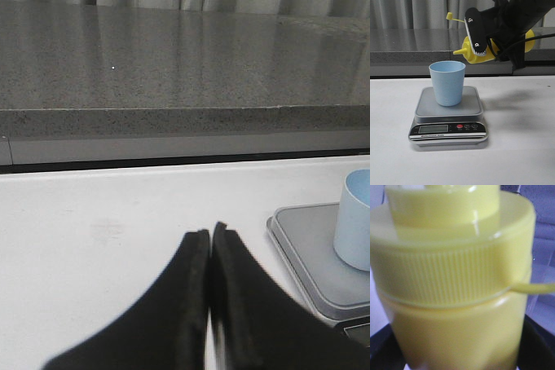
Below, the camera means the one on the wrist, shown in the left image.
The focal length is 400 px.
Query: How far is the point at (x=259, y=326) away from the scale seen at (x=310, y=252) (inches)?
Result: 15 in.
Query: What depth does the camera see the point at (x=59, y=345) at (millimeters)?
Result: 366 mm.
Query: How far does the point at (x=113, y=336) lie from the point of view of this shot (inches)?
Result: 3 in.
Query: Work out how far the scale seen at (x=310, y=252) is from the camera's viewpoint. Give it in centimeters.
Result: 42 cm.
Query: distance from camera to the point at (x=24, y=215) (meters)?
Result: 0.50 m.
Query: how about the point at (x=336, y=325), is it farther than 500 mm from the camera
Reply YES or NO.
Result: NO.
